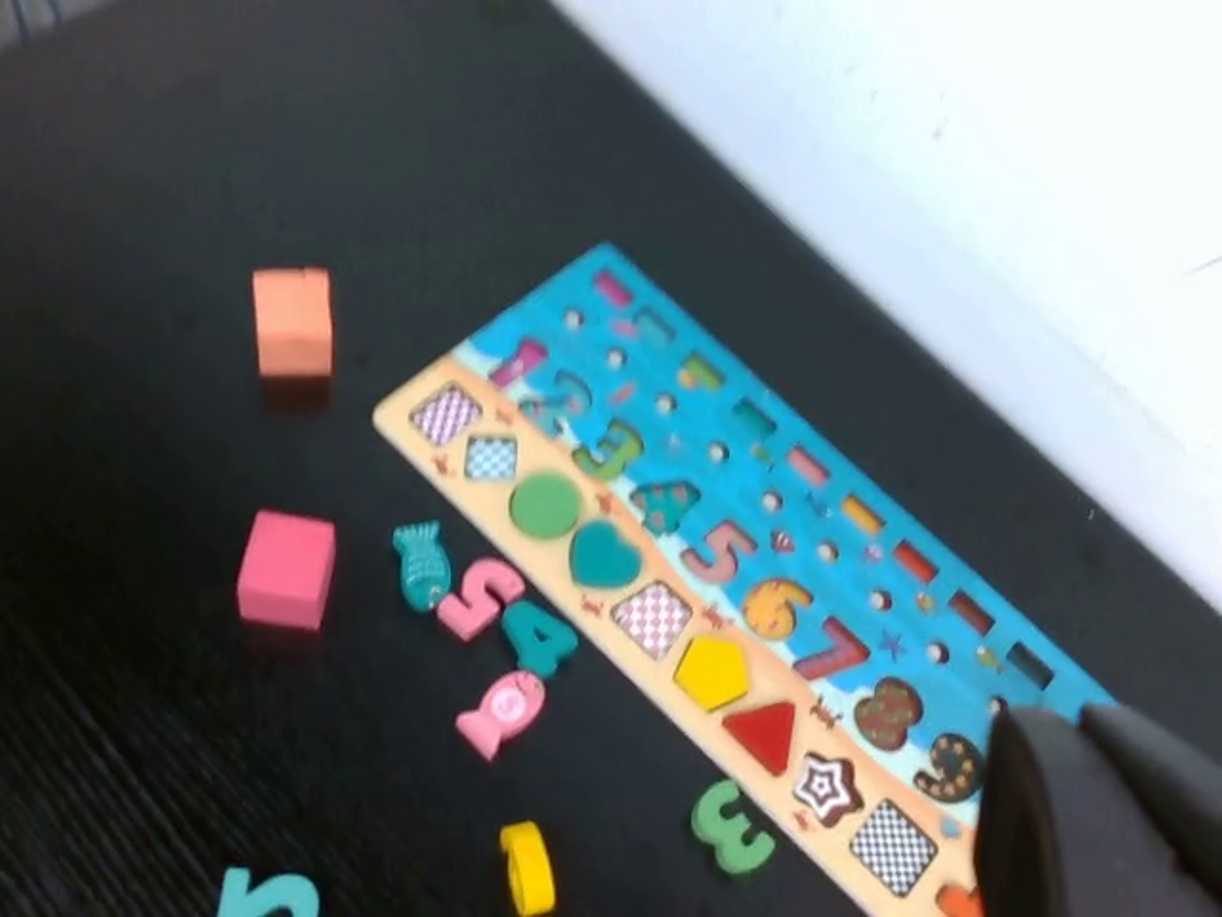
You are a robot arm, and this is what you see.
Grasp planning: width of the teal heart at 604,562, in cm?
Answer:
~3.6cm
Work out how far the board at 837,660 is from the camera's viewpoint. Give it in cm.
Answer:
~57.2cm
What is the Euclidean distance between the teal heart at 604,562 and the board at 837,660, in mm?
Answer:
~125mm
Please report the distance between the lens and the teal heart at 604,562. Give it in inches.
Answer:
~22.3in
